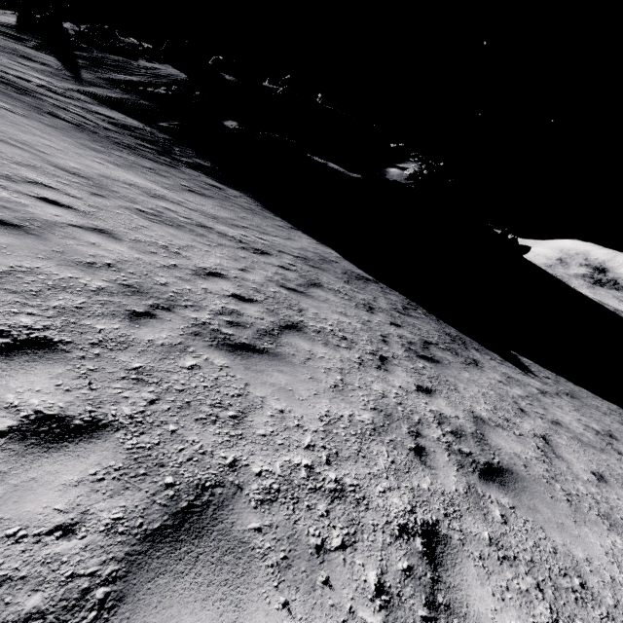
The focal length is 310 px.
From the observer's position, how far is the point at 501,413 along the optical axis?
7309 millimetres

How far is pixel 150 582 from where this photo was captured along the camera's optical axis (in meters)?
1.74

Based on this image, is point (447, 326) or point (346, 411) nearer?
point (346, 411)

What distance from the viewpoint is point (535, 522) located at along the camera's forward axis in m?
3.99

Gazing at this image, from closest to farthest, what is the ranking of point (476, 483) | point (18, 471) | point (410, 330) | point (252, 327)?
point (18, 471) → point (476, 483) → point (252, 327) → point (410, 330)

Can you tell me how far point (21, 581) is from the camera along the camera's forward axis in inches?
59.9

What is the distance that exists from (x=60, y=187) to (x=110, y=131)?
12118 mm

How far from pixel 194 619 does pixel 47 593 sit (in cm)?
74

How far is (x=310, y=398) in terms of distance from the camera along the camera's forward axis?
4.16 m

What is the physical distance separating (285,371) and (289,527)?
2.25 meters

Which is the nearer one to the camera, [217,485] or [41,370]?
[217,485]

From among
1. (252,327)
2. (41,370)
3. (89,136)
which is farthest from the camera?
(89,136)

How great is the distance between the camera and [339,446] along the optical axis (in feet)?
11.7

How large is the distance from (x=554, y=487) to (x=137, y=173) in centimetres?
1554

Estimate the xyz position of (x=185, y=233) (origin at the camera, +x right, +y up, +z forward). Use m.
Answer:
(-3.47, 2.16, 8.57)

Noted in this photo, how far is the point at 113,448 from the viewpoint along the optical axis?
233cm

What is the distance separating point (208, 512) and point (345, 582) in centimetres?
109

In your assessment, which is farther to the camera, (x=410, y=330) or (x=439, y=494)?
(x=410, y=330)

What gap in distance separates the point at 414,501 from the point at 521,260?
55.6 meters

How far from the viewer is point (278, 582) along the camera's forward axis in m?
2.03

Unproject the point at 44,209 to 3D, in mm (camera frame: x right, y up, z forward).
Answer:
(-4815, 1833, 5613)

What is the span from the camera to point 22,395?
237 cm

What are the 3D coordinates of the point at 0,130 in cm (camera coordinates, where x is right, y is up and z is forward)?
(-881, 512, 883)
